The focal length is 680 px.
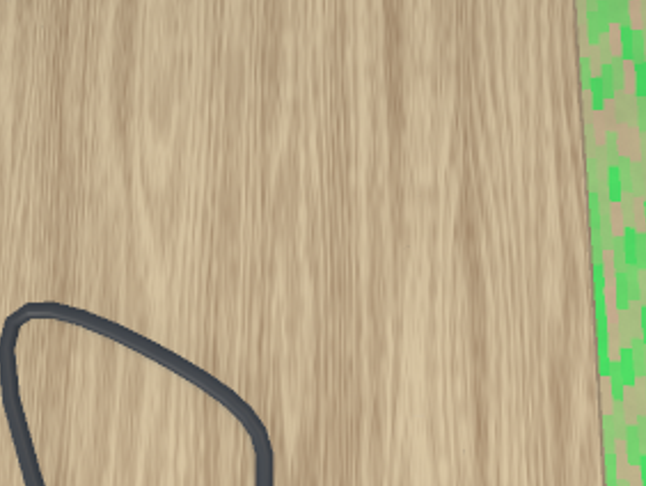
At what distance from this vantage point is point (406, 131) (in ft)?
0.83

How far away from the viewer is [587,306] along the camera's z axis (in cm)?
24.0

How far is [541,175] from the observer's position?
0.25 meters

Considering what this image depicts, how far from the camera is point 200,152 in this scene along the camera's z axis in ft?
0.83

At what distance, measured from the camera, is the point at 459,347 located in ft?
0.78

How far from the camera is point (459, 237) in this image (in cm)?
24.5

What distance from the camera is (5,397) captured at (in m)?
0.23

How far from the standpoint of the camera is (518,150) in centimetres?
25.0
